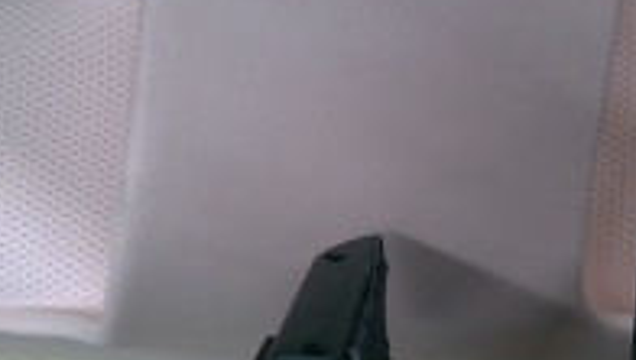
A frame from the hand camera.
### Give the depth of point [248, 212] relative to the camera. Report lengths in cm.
11.3 centimeters

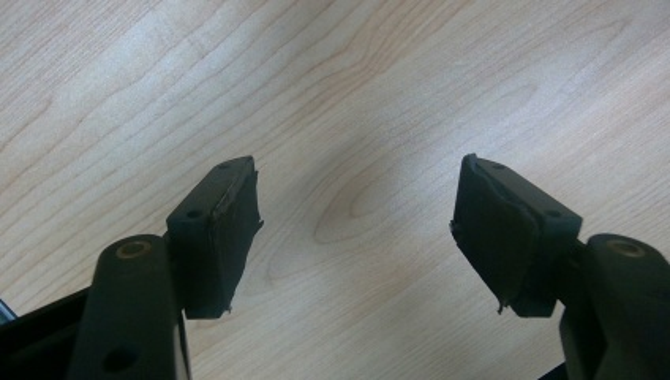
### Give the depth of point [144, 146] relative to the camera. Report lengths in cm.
16.2 centimeters

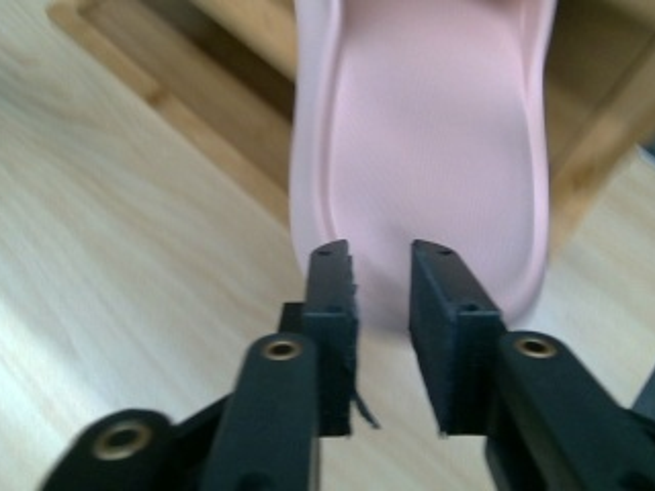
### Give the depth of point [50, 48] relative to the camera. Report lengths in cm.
42.7 centimeters

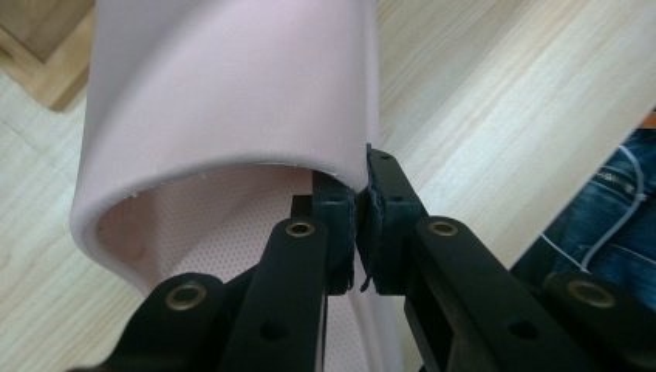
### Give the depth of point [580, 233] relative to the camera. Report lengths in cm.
25.8 centimeters

